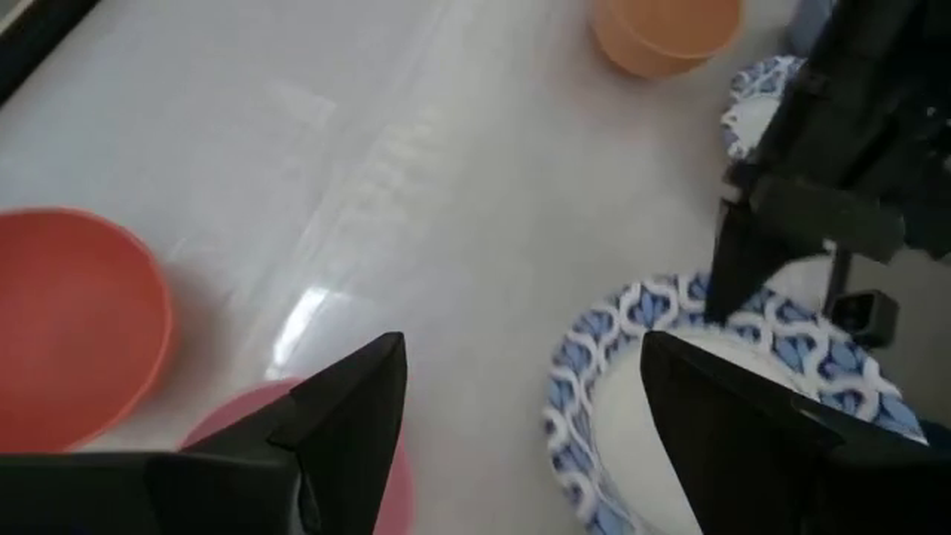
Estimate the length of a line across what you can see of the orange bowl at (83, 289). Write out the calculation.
Actual span ≈ 14.0 cm
Edges: (86, 213), (86, 440)
Span in pixels = 440 − 213 = 227 px
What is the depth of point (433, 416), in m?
0.385
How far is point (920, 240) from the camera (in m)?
0.208
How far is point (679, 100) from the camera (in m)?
0.527
